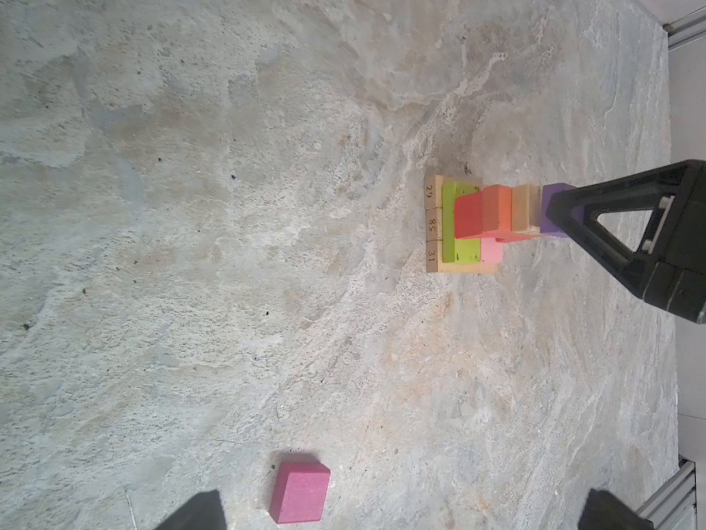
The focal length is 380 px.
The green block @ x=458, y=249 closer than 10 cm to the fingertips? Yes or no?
no
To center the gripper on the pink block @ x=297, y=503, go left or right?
left
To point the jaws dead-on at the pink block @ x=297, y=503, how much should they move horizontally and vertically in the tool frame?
left by 6.3 cm, down by 13.1 cm
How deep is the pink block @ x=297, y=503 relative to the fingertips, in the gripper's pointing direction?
9.9 cm
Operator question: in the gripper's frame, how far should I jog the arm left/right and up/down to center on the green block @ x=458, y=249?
right by 4.8 cm, down by 2.4 cm
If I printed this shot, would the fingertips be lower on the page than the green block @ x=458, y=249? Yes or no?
yes
